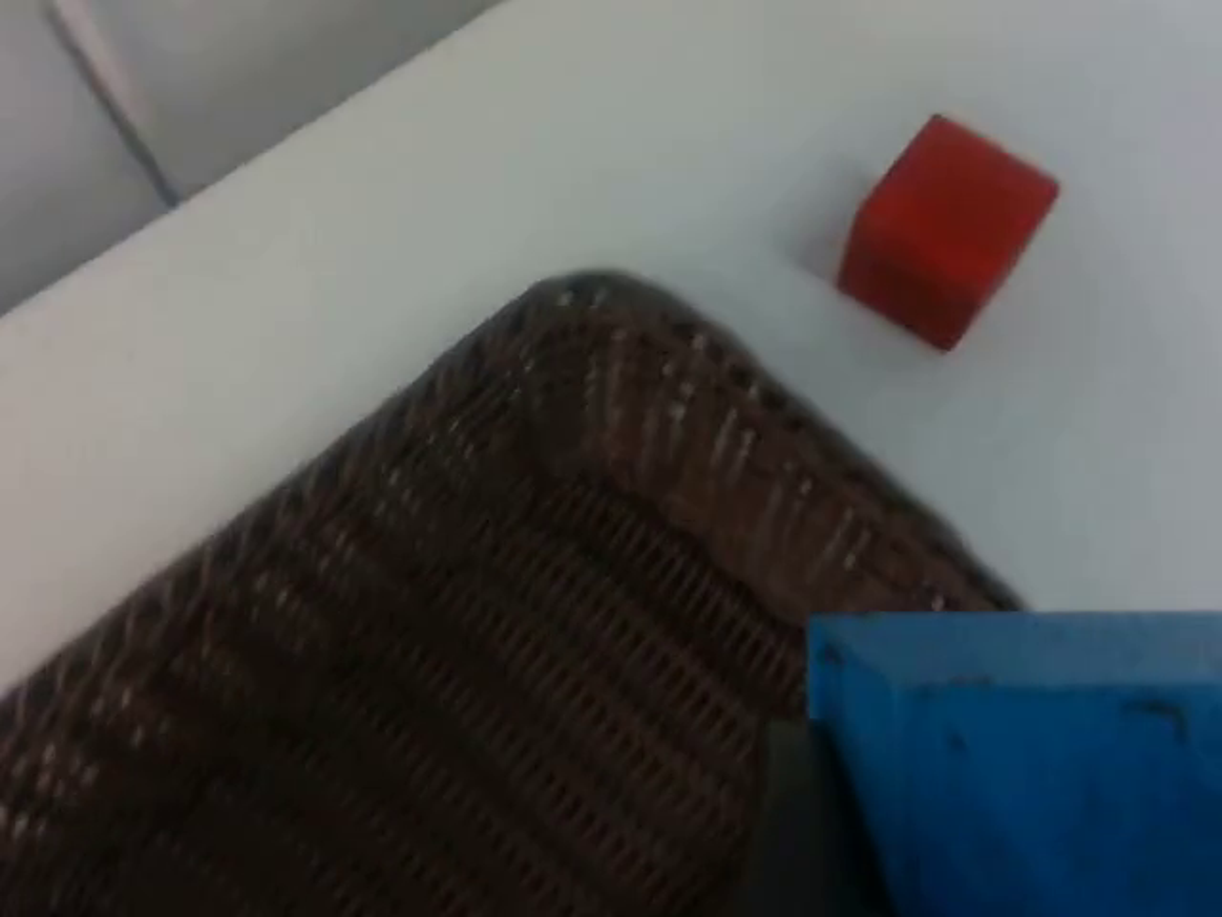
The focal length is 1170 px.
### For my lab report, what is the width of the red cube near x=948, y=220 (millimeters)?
50 mm

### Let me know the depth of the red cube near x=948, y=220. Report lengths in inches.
14.9 in

